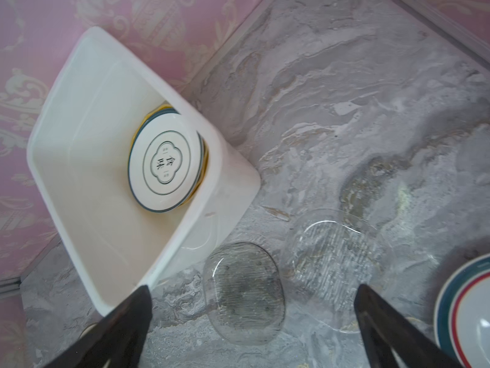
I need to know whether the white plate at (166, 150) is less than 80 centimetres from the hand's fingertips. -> yes
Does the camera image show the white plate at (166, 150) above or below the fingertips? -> In the camera image, the white plate at (166, 150) is above the fingertips.
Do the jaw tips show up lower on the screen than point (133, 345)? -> No.
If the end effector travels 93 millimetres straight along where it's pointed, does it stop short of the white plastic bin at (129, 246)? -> yes
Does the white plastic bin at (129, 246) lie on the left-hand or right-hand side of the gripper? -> Going by the photo, left.
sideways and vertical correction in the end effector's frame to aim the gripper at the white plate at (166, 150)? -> The alignment correction needed for the white plate at (166, 150) in the gripper's frame is 15.8 centimetres to the left and 4.6 centimetres down.
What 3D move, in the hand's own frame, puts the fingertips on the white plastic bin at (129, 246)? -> Move the gripper 17.4 centimetres to the left, 13.1 centimetres down and 16.8 centimetres forward.
